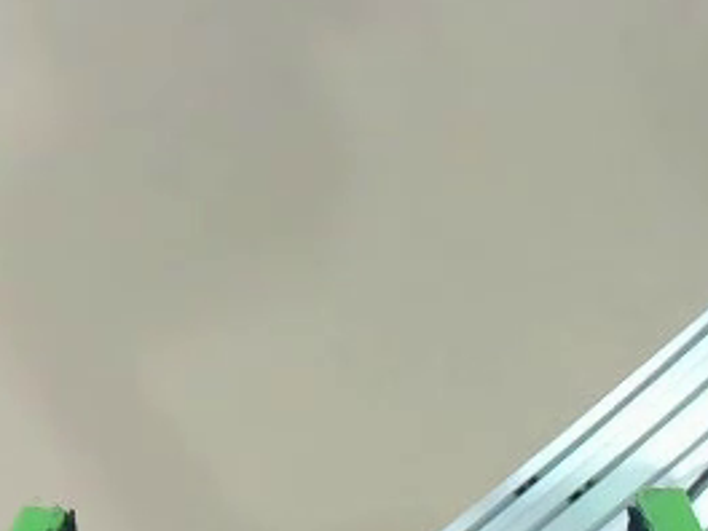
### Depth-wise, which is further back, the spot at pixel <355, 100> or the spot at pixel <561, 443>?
spot at pixel <561, 443>

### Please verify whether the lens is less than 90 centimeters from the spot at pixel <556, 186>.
yes

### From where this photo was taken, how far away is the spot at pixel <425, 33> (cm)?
50.9

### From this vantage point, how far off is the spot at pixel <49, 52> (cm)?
52.8

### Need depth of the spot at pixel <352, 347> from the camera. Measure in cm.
53.2

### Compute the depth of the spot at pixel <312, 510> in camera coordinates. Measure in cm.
54.4

